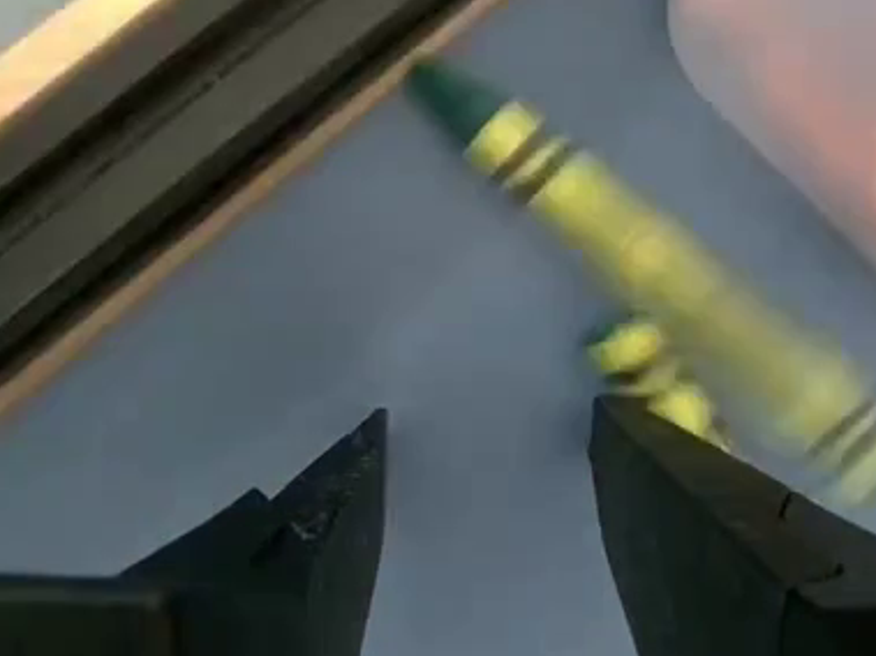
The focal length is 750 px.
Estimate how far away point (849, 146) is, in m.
0.12
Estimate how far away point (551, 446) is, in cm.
10.9
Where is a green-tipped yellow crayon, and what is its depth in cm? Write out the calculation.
Position in the image: (791, 375)
Opposite edges: (627, 302), (689, 233)
Span in pixels = sqrt((689 - 627)**2 + (302 - 233)**2) = 93 px
Real span ~ 1.5 cm
Depth = focal length * real span / span in pixels = 750 * 1.5 / 93 = 12.1 cm
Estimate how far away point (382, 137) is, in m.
0.11
